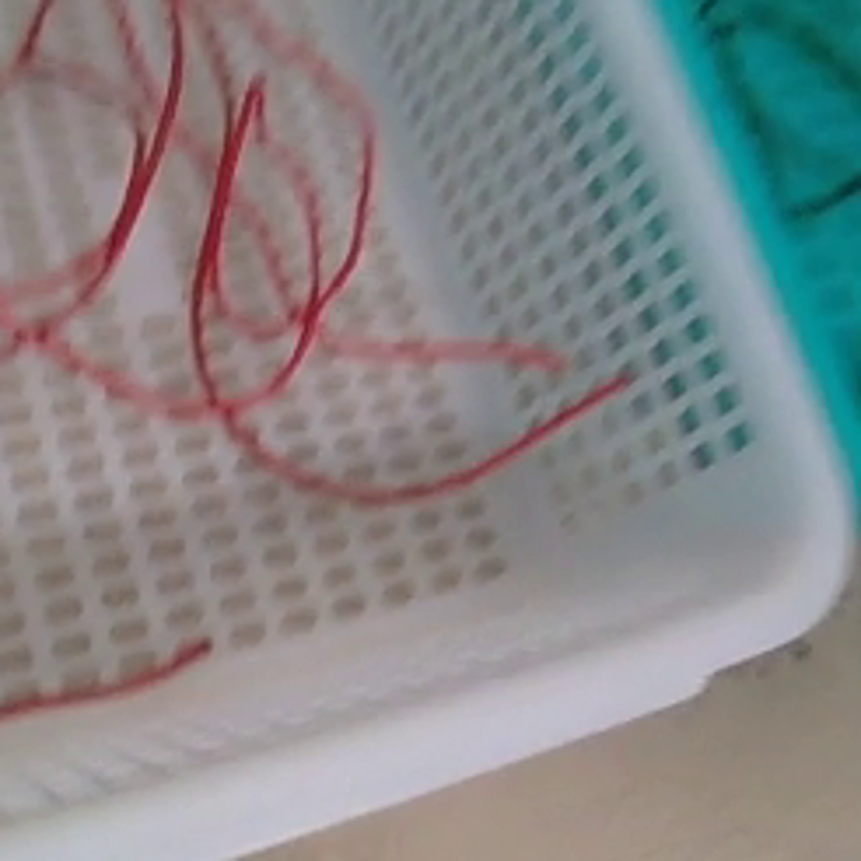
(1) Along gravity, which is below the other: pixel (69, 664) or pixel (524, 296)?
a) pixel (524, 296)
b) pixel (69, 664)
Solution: b)
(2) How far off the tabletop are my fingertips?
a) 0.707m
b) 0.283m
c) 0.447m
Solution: b)
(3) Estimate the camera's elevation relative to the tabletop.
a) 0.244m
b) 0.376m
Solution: b)
